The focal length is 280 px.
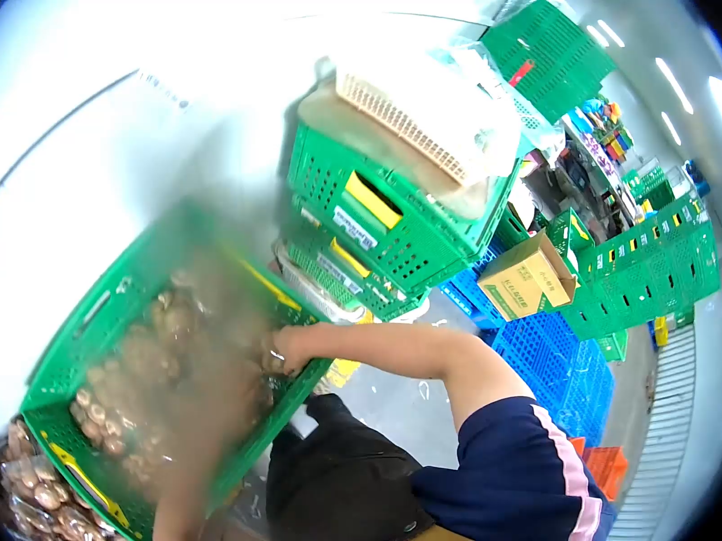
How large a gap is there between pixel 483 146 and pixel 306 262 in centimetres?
74.6

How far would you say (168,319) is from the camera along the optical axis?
18.65 inches

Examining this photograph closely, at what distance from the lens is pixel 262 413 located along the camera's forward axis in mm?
469

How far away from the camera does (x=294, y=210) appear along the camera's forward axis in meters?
0.66

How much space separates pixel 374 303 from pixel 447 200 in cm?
40.8

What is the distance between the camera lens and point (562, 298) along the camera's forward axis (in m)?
1.17

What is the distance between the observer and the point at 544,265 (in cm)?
117.8

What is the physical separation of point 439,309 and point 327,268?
1.16 meters

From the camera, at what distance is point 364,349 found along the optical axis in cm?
34.6

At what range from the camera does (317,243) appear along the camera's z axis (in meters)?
0.73

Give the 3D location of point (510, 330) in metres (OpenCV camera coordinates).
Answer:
(0.941, 0.375, 1.543)

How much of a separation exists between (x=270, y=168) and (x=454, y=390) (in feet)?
2.04

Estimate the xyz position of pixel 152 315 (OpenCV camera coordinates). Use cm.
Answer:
(-44.7, 10.1, 47.0)

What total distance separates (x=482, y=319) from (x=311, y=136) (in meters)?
1.48

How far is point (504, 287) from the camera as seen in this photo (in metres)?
1.38

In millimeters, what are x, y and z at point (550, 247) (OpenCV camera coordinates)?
(972, -112, 1183)

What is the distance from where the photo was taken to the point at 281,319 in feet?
1.87
